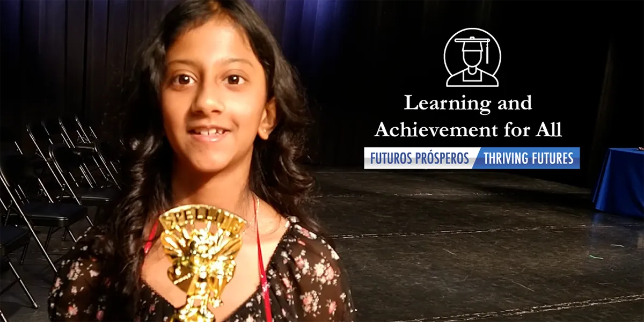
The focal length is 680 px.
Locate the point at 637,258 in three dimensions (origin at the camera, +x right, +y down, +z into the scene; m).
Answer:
(2.16, 0.67, 4.66)

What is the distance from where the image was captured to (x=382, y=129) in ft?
29.9

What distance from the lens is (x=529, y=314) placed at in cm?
344

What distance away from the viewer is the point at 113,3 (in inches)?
293

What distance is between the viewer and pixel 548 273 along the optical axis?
421 centimetres

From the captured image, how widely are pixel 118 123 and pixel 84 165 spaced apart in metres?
4.60

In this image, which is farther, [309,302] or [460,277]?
[460,277]

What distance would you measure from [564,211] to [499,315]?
10.9 feet

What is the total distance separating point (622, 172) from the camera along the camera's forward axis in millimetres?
6262

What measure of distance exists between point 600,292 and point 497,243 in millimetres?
1114

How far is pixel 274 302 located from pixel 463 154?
8.80m

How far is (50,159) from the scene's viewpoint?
4379 millimetres

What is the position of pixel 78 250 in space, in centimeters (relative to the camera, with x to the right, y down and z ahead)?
(-29, 11, 81)

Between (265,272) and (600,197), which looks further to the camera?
(600,197)

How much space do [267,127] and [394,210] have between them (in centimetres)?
530

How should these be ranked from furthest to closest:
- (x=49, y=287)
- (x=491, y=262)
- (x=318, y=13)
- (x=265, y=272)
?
(x=318, y=13)
(x=491, y=262)
(x=49, y=287)
(x=265, y=272)

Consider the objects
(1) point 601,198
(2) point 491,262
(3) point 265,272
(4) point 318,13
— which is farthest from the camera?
(4) point 318,13

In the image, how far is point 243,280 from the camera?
78cm

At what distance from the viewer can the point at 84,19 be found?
285 inches

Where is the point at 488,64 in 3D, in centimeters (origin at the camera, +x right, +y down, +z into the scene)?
(218, -127, 894)

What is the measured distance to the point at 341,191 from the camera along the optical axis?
6984 mm

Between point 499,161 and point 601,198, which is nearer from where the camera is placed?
point 601,198

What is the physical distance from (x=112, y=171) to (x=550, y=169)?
587 centimetres
